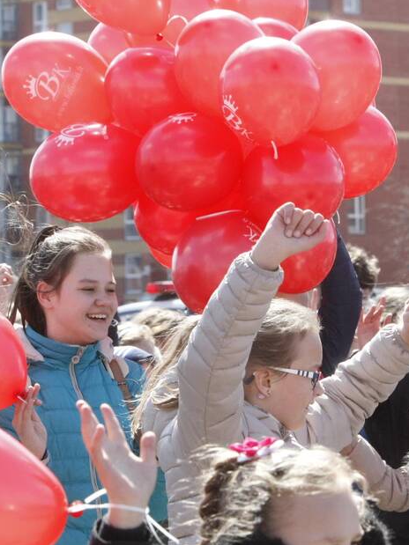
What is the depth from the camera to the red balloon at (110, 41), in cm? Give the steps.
Edges: (96, 26), (120, 53)
Actual size across the view ≈ 15.2 cm
Size in pixels = √((120 − 96)² + (53 − 26)²) = 36 px
Focal length ≈ 1230 px
Distance = focal length × actual size ÷ size in pixels = 1230 × 15.2 ÷ 36 = 519.3 cm
